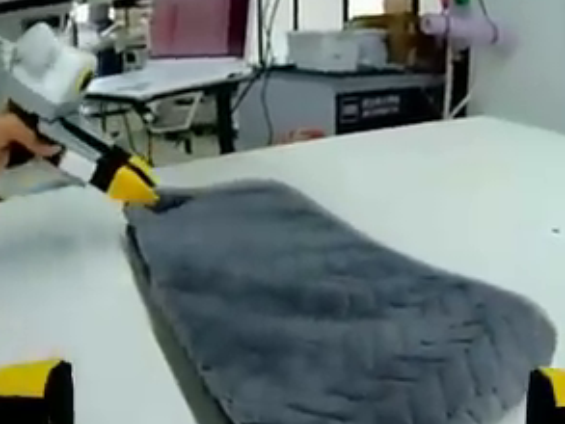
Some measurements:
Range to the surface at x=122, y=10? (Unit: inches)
The depth is 203.6 in.
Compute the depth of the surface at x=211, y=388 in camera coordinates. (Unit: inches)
Estimated at 7.0 in.
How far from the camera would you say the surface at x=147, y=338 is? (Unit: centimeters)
I'd estimate 25.9 cm.
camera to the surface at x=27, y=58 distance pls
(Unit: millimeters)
Maybe 281 mm.
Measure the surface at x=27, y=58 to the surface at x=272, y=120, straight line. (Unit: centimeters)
I get 243.1 cm.
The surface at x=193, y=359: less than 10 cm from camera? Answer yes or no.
No.
